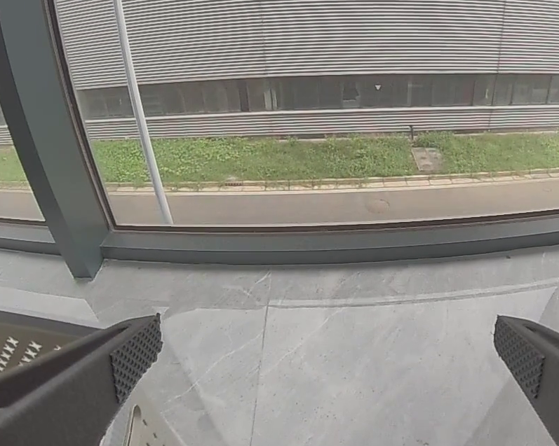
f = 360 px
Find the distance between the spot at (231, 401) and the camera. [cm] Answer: Somewhere near 66.7cm.
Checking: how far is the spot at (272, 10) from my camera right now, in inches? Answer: 25.0in, roughly.
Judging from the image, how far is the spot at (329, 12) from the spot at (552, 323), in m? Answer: About 0.818m, straight-line.
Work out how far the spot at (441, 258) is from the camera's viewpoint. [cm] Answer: 88.9cm, roughly.
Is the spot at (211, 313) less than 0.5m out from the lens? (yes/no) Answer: No
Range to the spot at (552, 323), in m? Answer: 0.677m.
